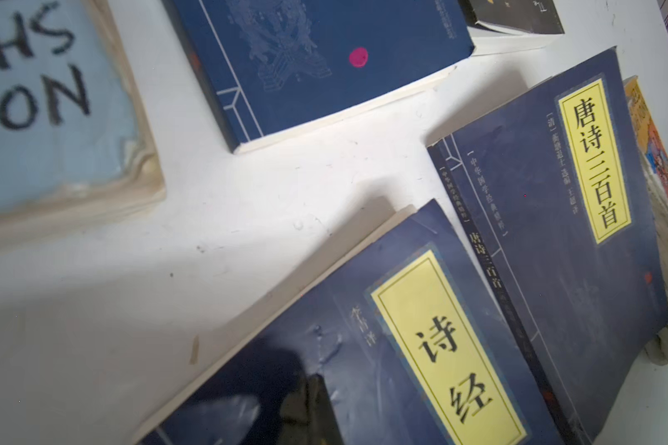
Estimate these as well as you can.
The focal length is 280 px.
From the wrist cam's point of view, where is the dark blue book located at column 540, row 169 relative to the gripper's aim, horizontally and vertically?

right: 14.1 cm and up: 4.4 cm

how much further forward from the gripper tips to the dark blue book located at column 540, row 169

10.2 cm

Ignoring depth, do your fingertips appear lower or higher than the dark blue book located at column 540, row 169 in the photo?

lower

